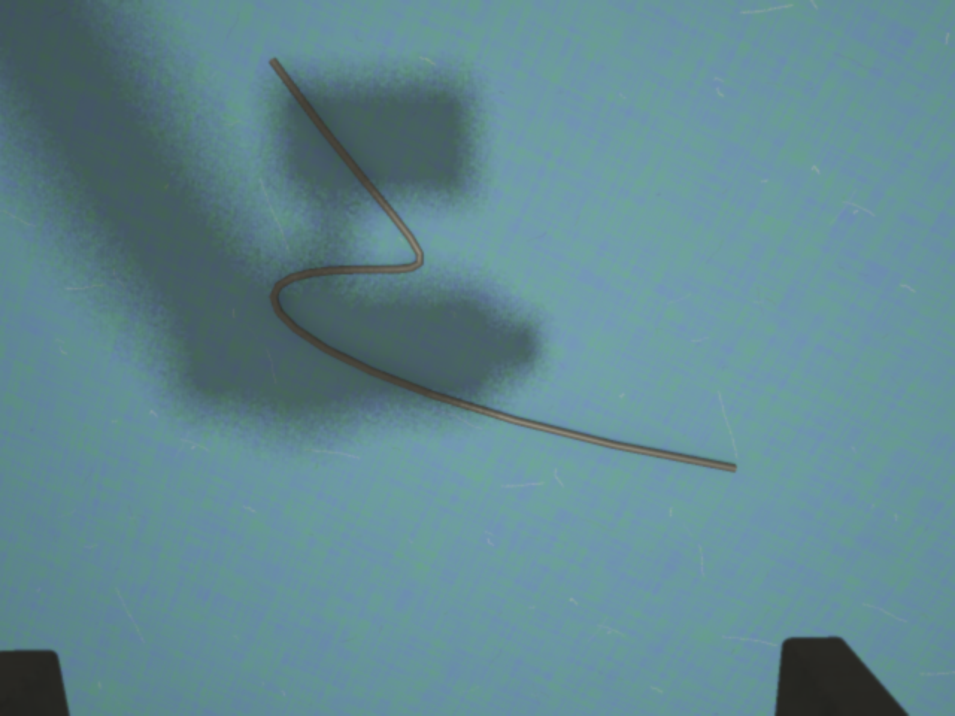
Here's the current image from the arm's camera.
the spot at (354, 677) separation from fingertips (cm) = 37.1
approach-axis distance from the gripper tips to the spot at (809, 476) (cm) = 26.4
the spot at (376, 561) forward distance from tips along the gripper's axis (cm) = 28.0
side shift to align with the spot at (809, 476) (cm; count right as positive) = 20.2
